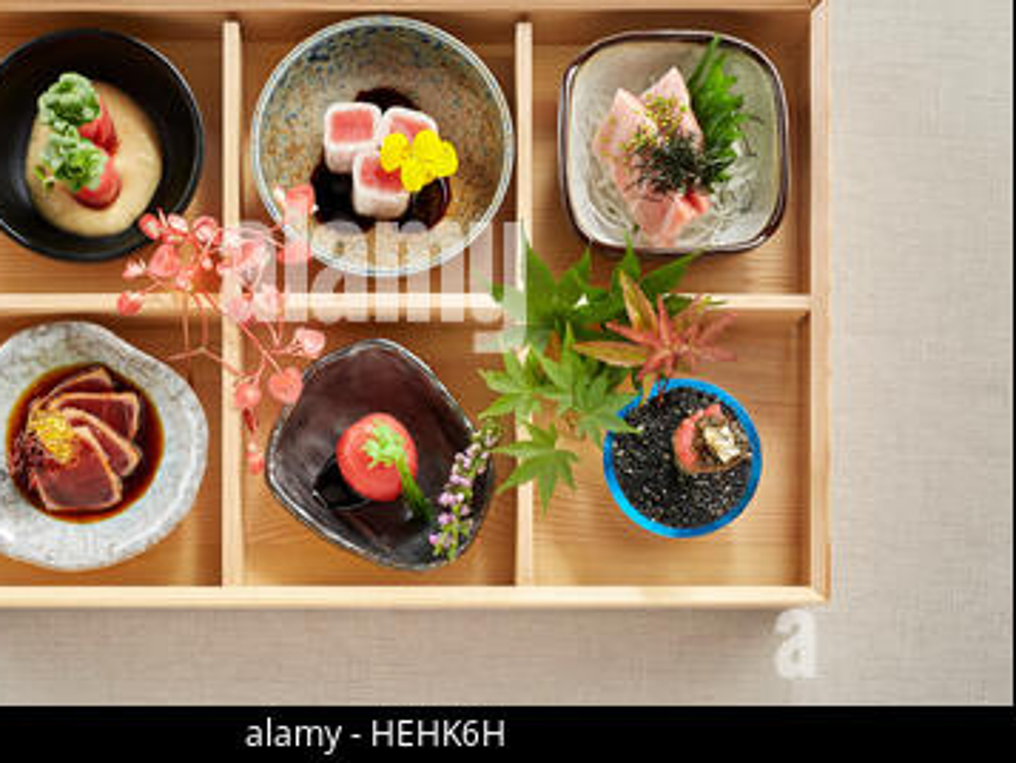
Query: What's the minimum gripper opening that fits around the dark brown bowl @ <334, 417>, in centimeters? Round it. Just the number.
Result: 9
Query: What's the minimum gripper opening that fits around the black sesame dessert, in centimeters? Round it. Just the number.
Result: 5
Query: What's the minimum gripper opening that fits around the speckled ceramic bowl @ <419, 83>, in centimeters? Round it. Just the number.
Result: 10
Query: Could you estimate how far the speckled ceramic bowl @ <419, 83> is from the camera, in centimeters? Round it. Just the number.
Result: 44
